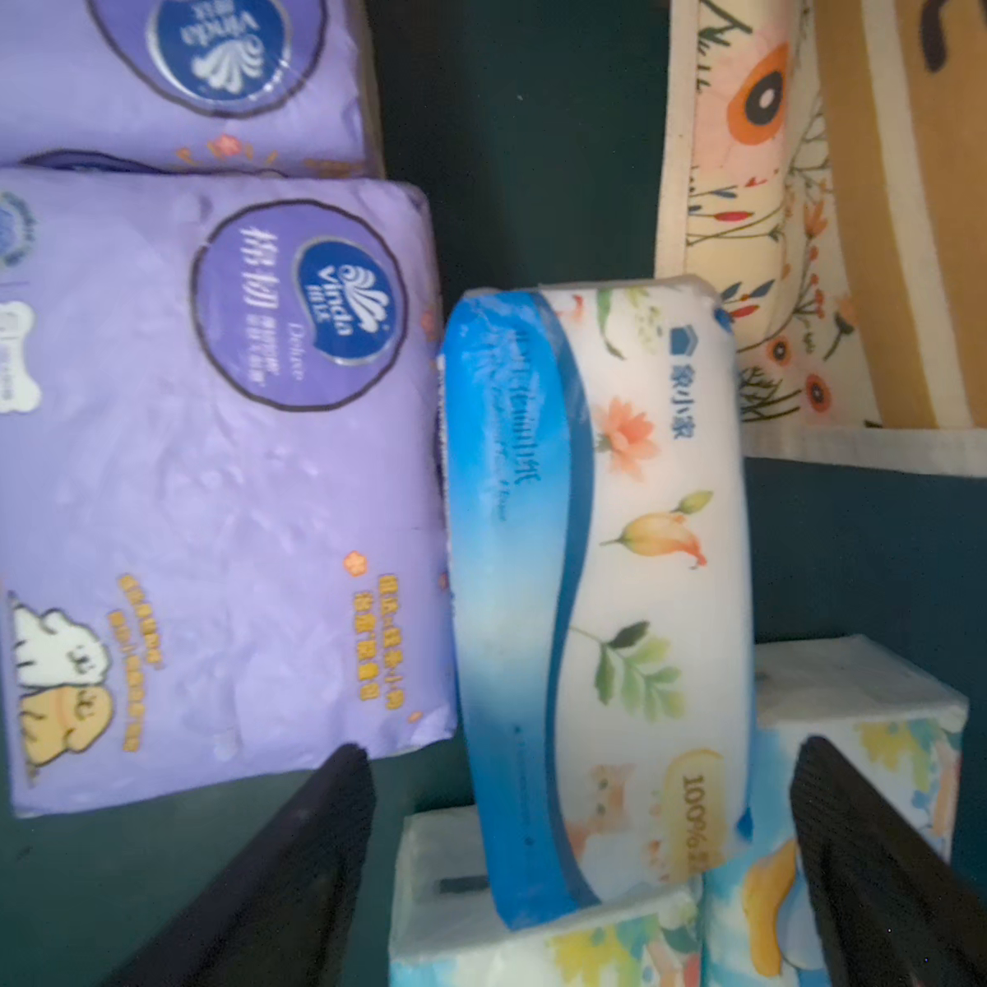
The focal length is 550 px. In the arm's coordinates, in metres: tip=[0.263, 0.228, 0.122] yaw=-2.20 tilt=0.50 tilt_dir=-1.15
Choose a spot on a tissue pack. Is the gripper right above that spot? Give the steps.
Tissue pack: at (600, 598)
Where the gripper would land: (539, 723)
Error right in the picture ≈ 0.013 m
Error up in the picture ≈ 0.024 m
Picture right, in the arm's axes = (cos(yaw), sin(yaw)) = (cos(-2.20), sin(-2.20)) = (-0.589, -0.808)
Picture up, in the arm's axes = (-sin(yaw), cos(yaw)) = (0.808, -0.589)
Move = error right × picture right + error up × picture up = 0.013 × (-0.589, -0.808) + 0.024 × (0.808, -0.589) = (0.012, -0.025) m
Goal = tip + move = (0.263, 0.228) + (0.012, -0.025) = (0.275, 0.203) m
Length of the move = √(0.012² + (-0.025)²) = 0.028 m
Lined up (within 0.02 m)? 0.028 ≥ 0.02, so no
